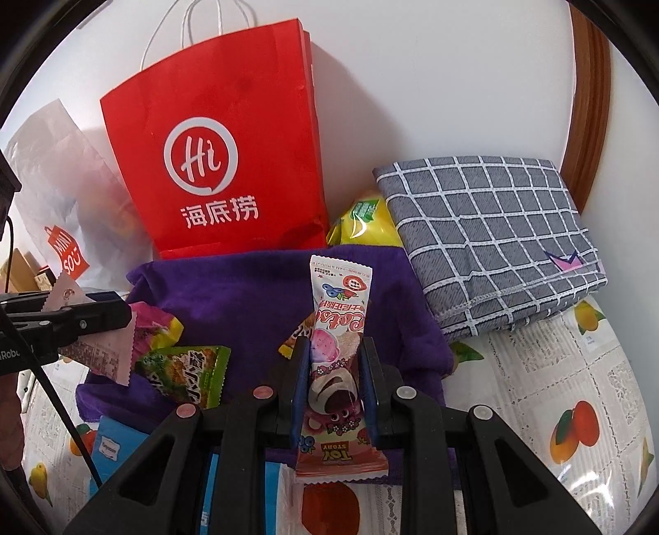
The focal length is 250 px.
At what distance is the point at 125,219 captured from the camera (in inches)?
9.77

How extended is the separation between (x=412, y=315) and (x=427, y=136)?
254 millimetres

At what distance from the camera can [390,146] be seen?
30.8cm

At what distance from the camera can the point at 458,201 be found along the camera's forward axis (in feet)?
0.905

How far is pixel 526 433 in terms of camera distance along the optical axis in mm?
136

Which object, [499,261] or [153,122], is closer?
[153,122]

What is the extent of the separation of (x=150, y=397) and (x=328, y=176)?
0.345m

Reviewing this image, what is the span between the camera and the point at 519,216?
0.884 feet

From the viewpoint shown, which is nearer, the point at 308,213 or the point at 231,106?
the point at 231,106

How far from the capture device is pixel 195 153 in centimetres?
19.4

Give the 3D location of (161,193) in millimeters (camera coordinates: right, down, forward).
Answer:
(-192, -96, 220)

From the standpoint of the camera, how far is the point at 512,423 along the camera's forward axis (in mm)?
146

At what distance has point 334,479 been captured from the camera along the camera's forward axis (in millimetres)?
82

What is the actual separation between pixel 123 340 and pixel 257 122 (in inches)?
8.03

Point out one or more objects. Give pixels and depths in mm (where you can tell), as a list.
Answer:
- long pink snack bar (338, 329): 120 mm
- red paper bag (214, 165): 205 mm
- fruit-print table cover (556, 391)
- folded grey checked cloth (494, 231): 259 mm

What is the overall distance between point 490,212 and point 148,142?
40.1cm

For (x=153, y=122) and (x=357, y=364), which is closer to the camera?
(x=357, y=364)

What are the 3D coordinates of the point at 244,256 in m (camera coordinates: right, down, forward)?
(-0.103, -0.027, 0.273)
